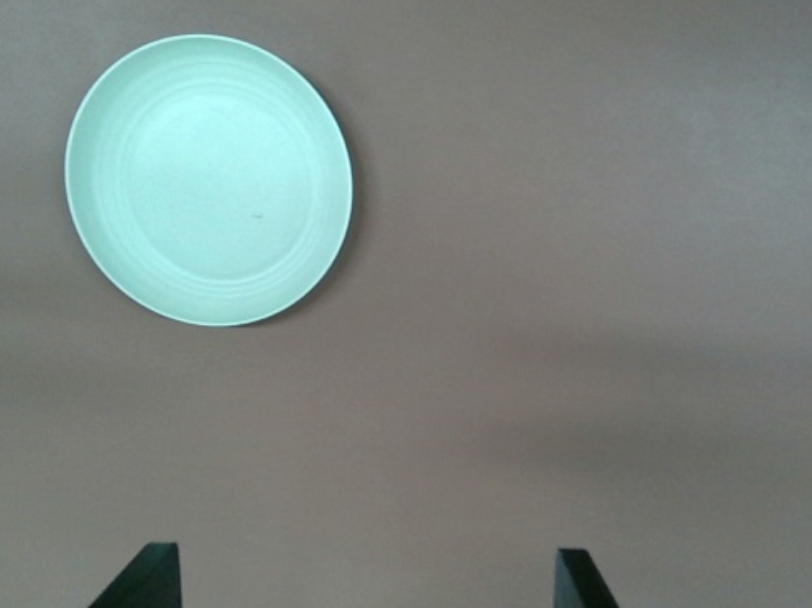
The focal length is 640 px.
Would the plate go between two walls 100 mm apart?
no
